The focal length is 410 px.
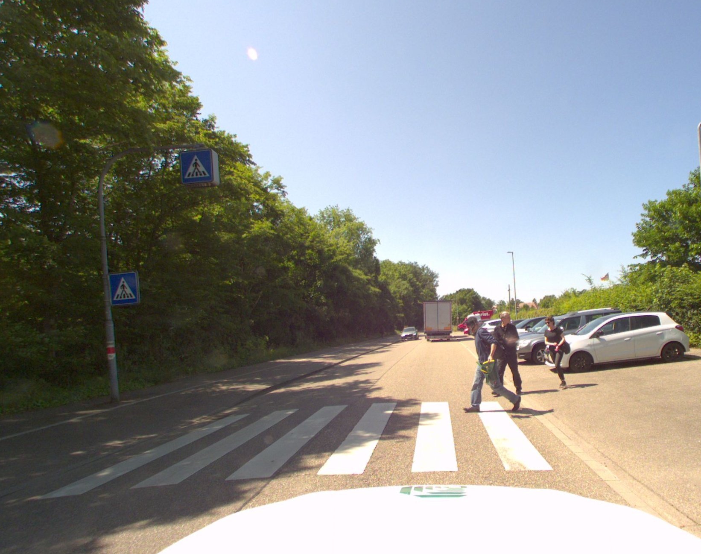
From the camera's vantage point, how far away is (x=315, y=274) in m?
46.1

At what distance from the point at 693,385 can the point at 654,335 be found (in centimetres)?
361

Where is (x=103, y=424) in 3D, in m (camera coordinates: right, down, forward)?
(-4.76, 2.94, 8.95)

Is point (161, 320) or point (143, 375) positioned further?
point (161, 320)

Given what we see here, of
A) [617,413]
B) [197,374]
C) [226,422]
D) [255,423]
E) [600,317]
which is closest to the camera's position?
[617,413]

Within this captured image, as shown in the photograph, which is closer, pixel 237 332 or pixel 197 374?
pixel 197 374

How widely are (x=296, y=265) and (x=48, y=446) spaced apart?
103 ft

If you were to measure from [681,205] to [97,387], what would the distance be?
14.0 meters

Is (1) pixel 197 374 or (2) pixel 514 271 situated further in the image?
(2) pixel 514 271

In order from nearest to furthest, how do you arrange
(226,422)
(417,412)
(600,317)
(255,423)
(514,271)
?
(417,412), (255,423), (226,422), (600,317), (514,271)

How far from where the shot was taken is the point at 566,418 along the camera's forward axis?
19.4 feet

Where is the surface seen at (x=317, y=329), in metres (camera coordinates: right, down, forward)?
(-2.86, 5.06, 40.58)

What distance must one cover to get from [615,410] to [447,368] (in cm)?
835

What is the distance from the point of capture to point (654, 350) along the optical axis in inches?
382

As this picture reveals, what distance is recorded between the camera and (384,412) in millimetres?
7262

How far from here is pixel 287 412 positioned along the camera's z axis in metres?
8.40

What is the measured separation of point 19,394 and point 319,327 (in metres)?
27.9

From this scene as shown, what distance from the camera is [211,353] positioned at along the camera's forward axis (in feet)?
68.0

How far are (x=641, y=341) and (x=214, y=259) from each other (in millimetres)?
18453

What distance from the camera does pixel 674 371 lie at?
807 centimetres

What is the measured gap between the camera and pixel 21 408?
34.4ft

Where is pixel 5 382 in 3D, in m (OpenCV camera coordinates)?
(-8.03, 2.59, 11.38)

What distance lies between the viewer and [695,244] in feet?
62.5
